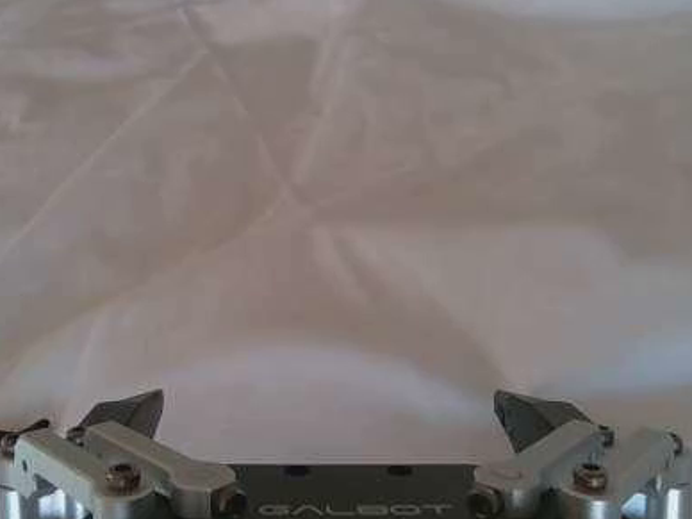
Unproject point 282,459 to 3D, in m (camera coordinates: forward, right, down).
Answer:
(0.223, -0.020, 0.063)

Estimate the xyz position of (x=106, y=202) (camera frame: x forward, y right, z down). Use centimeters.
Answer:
(41.9, -14.7, -3.5)

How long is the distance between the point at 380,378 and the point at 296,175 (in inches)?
7.38

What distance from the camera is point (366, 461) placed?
0.704 feet

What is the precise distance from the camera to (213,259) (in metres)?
0.299

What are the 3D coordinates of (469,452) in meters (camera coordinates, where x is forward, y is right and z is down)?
(0.207, 0.036, 0.056)

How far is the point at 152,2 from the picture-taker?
2.293 feet

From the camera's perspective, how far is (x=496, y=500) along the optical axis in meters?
0.121

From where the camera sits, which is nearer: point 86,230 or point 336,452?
point 336,452

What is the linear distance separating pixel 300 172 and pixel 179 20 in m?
0.327

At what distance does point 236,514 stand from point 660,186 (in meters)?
0.207

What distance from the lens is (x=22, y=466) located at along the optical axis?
0.142 m

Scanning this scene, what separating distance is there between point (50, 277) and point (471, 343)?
251 millimetres

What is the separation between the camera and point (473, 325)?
233 millimetres

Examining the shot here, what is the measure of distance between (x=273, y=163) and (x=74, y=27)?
1.371ft

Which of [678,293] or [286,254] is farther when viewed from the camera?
[286,254]

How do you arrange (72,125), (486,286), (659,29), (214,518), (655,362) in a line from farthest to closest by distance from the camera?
(72,125) > (659,29) > (486,286) > (655,362) > (214,518)

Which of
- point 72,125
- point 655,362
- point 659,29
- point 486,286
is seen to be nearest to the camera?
point 655,362

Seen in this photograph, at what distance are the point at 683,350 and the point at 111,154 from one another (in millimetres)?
374

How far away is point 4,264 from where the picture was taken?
0.397 metres

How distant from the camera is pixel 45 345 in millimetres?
307

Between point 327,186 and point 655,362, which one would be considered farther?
point 327,186

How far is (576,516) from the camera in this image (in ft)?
0.395
